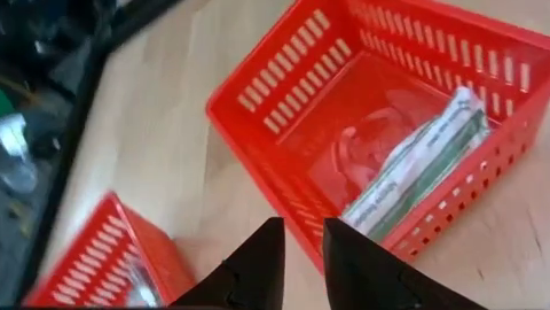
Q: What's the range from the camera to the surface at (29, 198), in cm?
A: 213.6 cm
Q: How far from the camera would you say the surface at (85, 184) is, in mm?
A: 424 mm
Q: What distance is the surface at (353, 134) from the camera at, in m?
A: 0.230 m
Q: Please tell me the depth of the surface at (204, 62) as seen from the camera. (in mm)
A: 388 mm
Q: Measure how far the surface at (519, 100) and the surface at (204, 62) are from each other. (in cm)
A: 30.2 cm
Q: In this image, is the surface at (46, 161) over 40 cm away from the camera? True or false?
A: true
